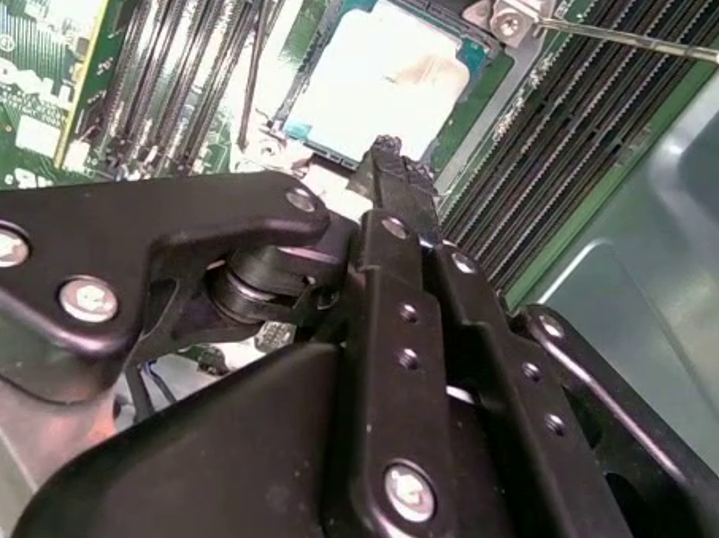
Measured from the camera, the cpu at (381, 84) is 18.8 cm away.
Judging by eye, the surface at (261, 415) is 7.2 cm from the camera.
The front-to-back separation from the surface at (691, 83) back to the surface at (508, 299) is 4.8 cm.
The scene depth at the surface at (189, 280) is 10.1 cm.
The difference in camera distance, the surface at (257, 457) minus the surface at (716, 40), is -12.1 cm.
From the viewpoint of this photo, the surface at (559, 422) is 8.7 cm away.
